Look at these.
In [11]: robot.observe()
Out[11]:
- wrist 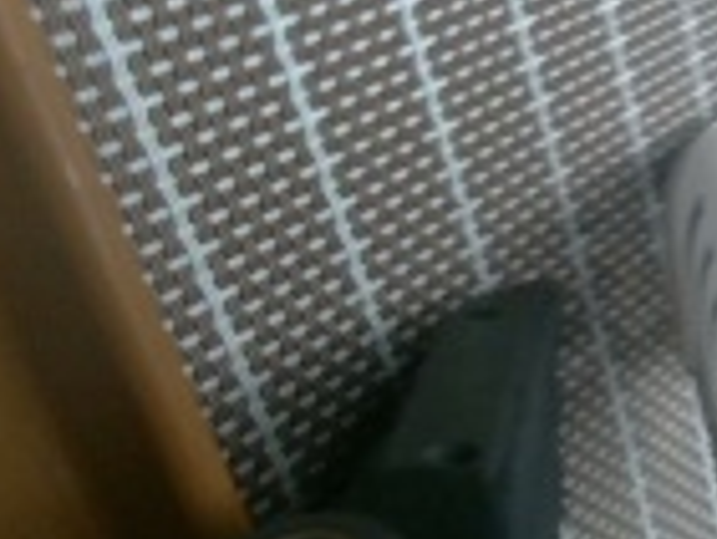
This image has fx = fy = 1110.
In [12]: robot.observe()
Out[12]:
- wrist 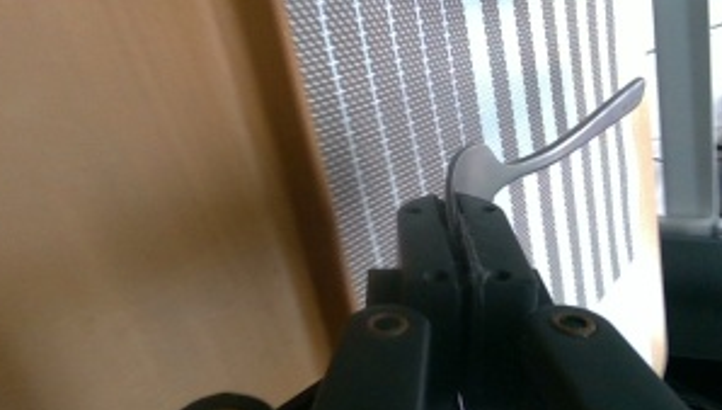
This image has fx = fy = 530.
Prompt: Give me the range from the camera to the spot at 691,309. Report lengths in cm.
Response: 189.8 cm

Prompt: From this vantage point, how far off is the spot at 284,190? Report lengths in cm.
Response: 12.2 cm

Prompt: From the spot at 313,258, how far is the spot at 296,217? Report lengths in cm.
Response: 1.1 cm

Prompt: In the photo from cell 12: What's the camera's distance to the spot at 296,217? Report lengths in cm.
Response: 12.4 cm

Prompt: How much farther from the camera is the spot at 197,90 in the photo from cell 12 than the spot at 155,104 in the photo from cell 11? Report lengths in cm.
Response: 2.4 cm

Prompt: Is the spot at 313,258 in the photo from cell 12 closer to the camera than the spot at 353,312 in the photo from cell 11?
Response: No

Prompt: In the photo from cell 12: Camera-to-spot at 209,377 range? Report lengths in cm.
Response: 11.3 cm

